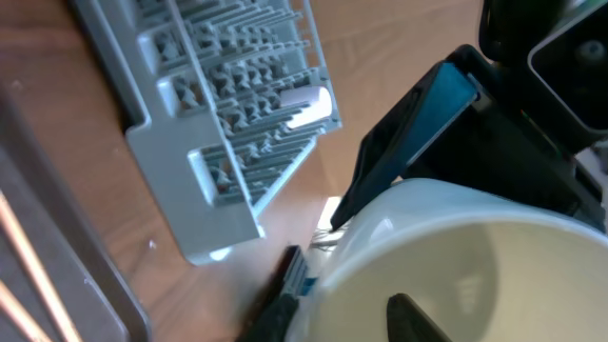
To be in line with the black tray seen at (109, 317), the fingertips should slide 20 centimetres left.
